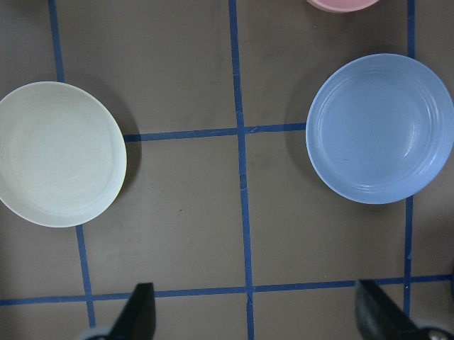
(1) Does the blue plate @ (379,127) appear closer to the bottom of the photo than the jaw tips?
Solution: No
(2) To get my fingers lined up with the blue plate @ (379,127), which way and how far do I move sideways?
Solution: Right 19.9 centimeters
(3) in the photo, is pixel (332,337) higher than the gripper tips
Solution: No
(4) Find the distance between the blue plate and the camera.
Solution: Approx. 46.1 centimeters
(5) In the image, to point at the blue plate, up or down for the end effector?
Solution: Up
